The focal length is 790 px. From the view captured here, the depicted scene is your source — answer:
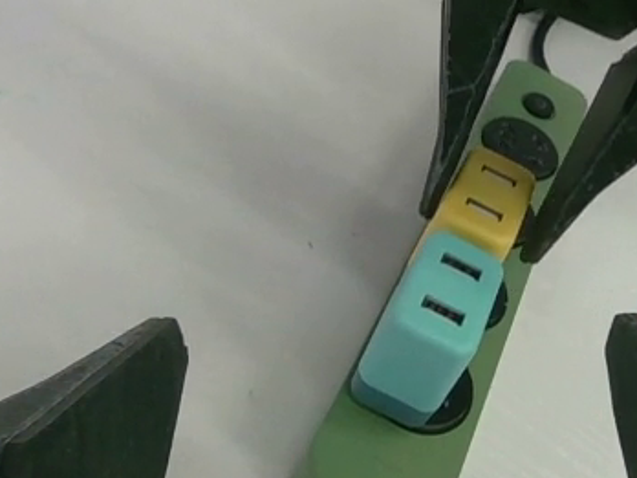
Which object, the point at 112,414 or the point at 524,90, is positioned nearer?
the point at 112,414

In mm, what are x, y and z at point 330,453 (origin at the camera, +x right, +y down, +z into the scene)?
(4, 63, 233)

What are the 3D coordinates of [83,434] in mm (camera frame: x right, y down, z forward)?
(-30, 25, 107)

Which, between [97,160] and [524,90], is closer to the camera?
[97,160]

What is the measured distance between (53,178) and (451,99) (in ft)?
0.530

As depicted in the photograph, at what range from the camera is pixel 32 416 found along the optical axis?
0.101 meters

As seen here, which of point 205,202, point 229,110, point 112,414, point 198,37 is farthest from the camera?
point 198,37

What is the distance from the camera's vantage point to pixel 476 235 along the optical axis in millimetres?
239

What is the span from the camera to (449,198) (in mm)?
245

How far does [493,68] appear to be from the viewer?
0.712 ft

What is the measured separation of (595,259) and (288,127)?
0.501 ft

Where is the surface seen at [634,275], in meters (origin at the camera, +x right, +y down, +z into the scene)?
(0.147, 0.017, 0.354)

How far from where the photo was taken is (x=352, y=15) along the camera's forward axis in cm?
42.2

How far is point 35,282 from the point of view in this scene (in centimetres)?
28.0

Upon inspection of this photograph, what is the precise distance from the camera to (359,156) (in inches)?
14.07

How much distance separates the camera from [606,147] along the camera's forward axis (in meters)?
0.218

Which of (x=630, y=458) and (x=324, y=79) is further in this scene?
(x=324, y=79)

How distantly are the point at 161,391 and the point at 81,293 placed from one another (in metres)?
0.153

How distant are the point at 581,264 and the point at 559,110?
2.95 inches

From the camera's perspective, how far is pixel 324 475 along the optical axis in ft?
0.752

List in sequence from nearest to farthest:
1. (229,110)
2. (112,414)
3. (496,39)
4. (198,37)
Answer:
(112,414) < (496,39) < (229,110) < (198,37)

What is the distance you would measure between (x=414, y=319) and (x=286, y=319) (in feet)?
0.300

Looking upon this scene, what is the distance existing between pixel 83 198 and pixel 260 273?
7.2 centimetres
